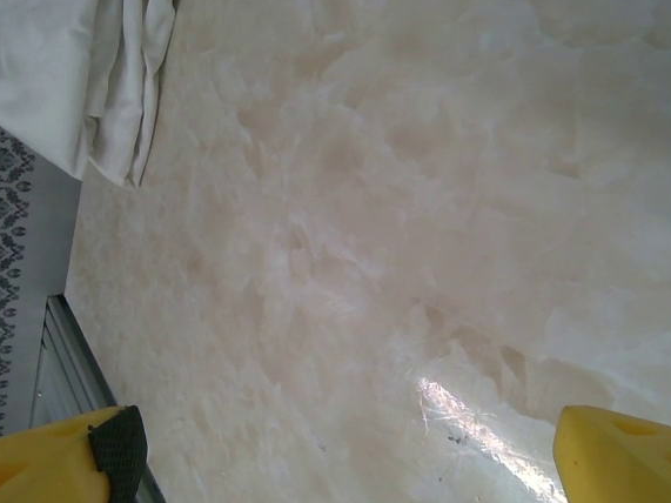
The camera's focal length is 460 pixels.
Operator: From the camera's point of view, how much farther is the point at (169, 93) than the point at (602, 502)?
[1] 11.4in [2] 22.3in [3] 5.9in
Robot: [1]
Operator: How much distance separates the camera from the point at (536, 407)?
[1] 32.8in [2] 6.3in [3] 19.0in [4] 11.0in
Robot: [2]
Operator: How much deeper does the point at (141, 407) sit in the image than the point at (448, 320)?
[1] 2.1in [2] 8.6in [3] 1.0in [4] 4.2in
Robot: [2]
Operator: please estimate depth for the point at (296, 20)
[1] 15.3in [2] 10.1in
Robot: [2]
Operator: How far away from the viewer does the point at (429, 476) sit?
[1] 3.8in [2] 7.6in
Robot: [2]
